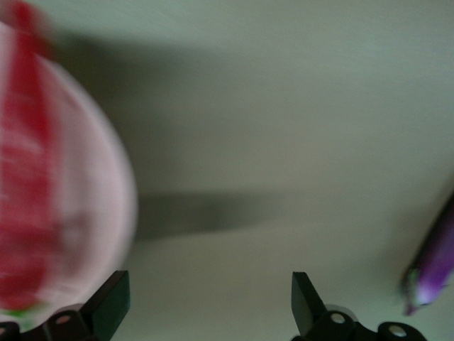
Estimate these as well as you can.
### Tell me how to nudge the arm so it's aiming right at the chili at x=25, y=206. Roughly is fine. Spell it out.
left by nine centimetres, up by five centimetres

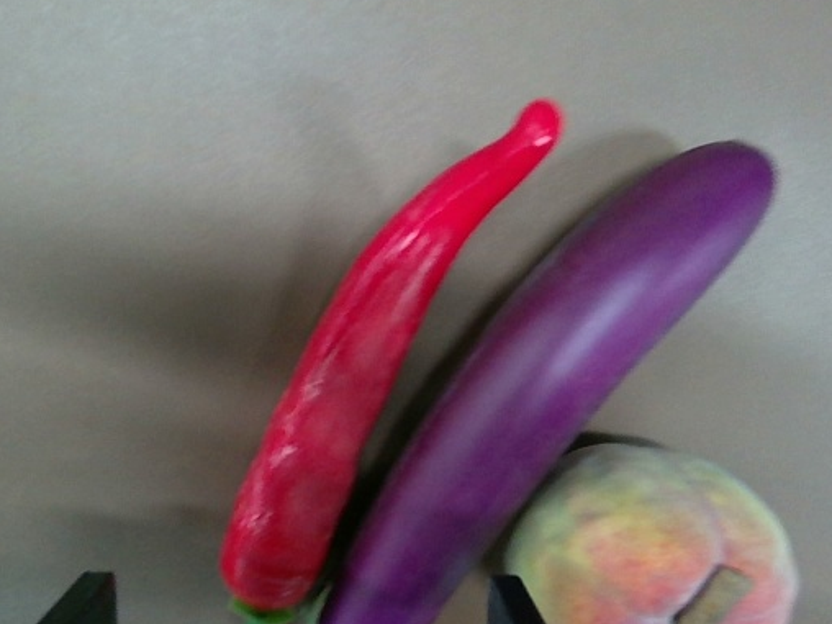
### Tell me how to nudge the arm so it's aiming right at the chili. Roughly is fine. Spell it out.
right by two centimetres, up by six centimetres

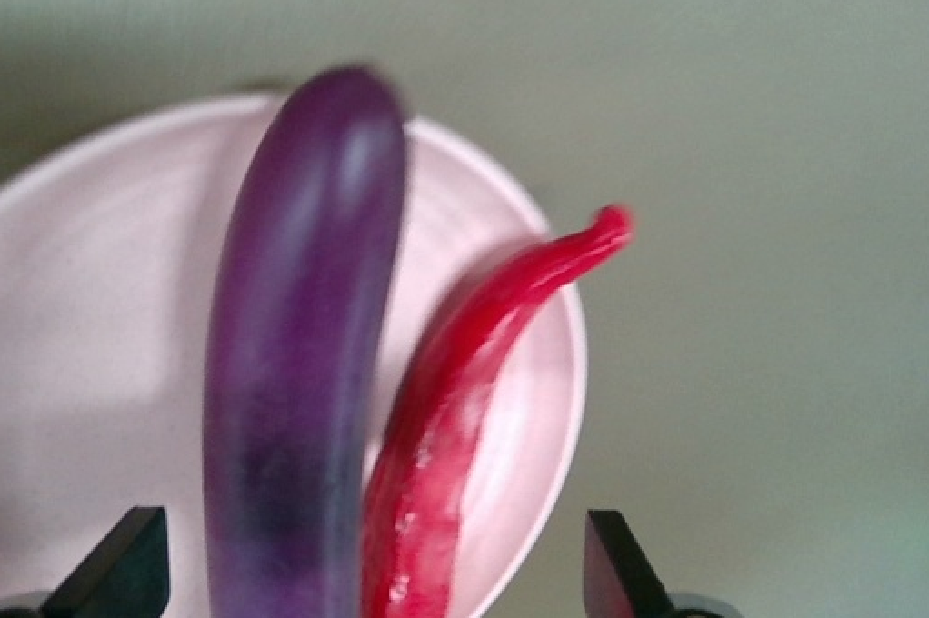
### Tell me how to nudge the arm so it's aiming right at the eggplant at x=293, y=417. Roughly is fine. Spell it out.
left by two centimetres, up by three centimetres

